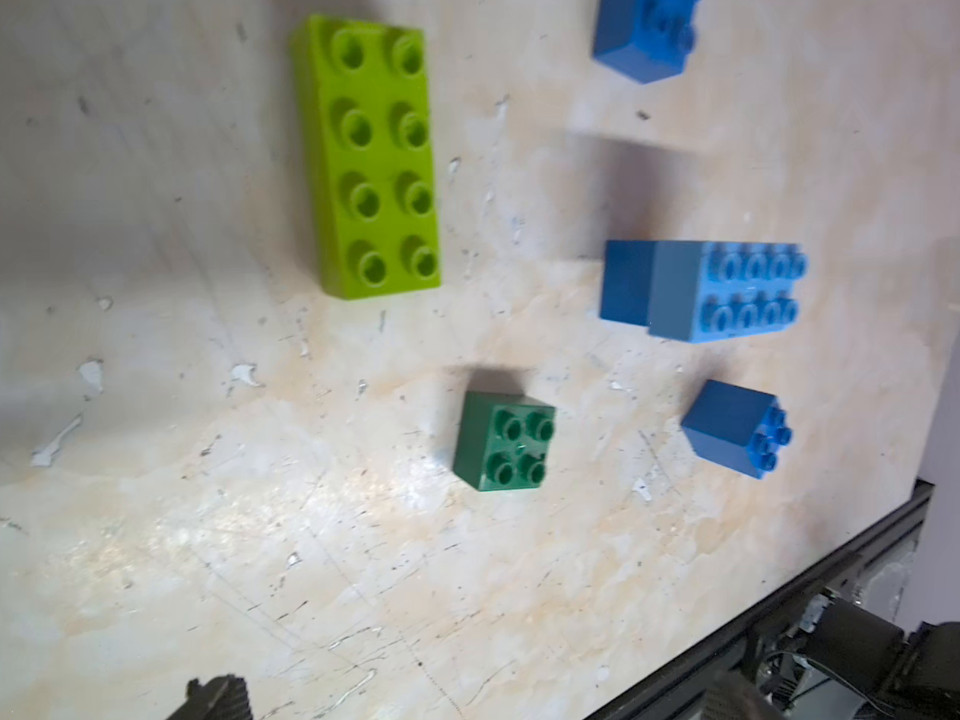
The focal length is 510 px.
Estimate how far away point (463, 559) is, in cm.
21.8
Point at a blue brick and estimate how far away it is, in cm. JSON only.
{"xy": [734, 426], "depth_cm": 26.5}
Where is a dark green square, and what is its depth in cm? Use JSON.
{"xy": [506, 429], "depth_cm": 18.7}
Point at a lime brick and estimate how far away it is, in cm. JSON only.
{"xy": [359, 61], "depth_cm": 12.7}
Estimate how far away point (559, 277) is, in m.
0.209
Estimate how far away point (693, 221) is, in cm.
24.8
